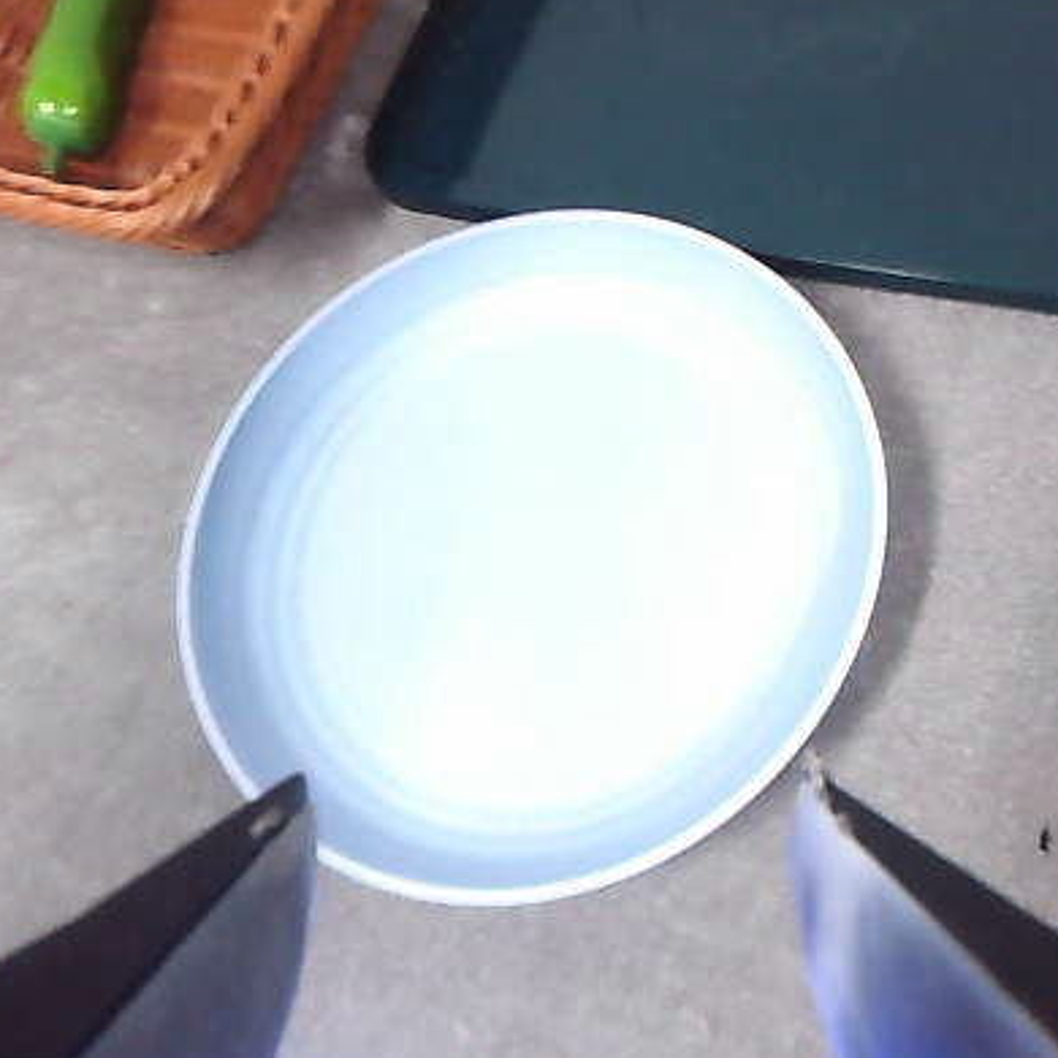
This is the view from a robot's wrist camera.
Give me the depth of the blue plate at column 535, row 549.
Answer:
roughly 35.1 cm
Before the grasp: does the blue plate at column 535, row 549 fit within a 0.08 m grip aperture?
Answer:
no
